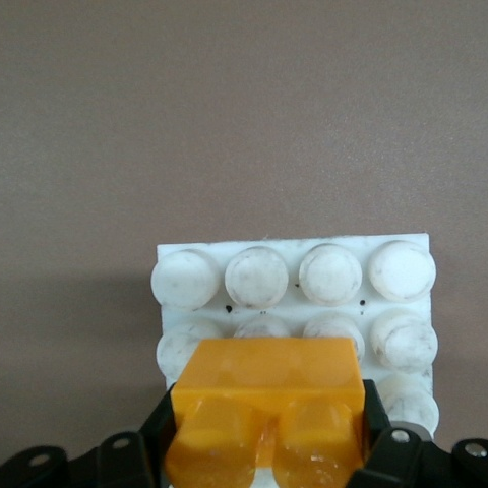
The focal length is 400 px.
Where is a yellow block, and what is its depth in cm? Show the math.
Location: (265, 402)
Opposite edges: (175, 412), (362, 412)
Apparent size = 362 - 175 = 187 px
True size ≈ 6.0 cm
Distance from the camera = focal length * true size / apparent size = 400 * 6.0 / 187 = 12.8 cm
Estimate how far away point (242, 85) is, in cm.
18.5
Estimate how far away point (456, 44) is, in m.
0.18
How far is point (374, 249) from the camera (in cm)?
18.6
